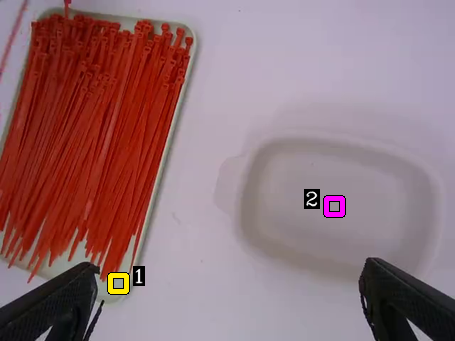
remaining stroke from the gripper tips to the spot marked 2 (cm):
19.3
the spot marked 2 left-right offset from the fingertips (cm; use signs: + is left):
-11.7
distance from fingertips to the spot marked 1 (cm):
31.7
